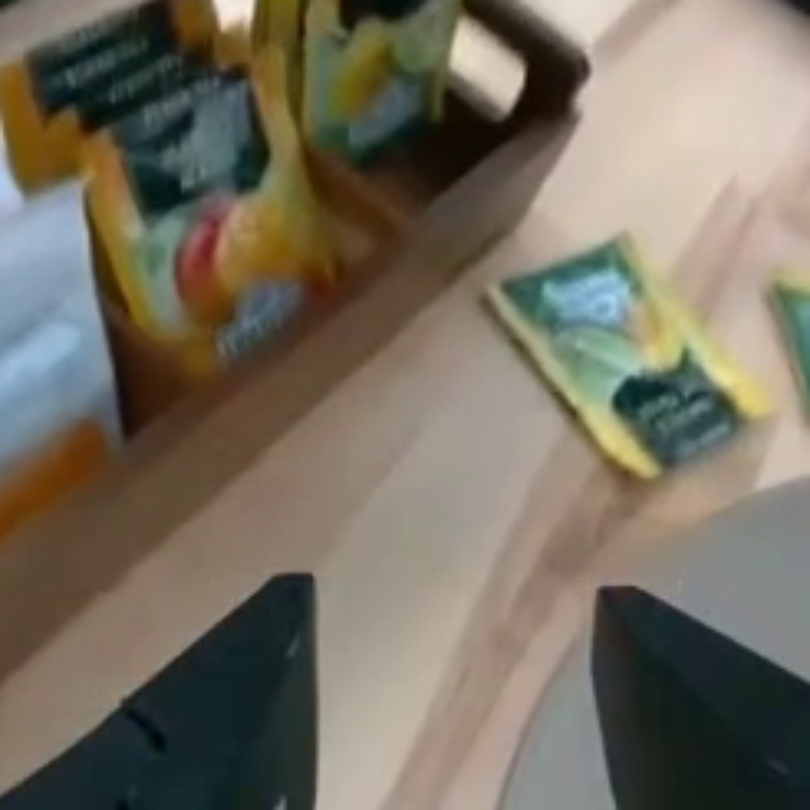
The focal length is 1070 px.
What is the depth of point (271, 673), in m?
0.083
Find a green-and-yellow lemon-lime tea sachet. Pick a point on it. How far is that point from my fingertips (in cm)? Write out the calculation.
Where the fingertips would meet: pixel (473, 627), depth ≈ 11.0 cm
Green-and-yellow lemon-lime tea sachet: pixel (663, 400), depth ≈ 32.1 cm
Forward = object depth - fingertip depth = 32.1 - 11.0 = 21.1 cm
Right of the fingertips ≈ 7.7 cm
Down from the fingertips ≈ -3.1 cm
Total distance = √(forward² + right² + down²) = √(21.1² + 7.7² + (-3.1)²) = 22.7 cm
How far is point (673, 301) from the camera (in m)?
0.351
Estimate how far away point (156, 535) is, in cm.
24.4
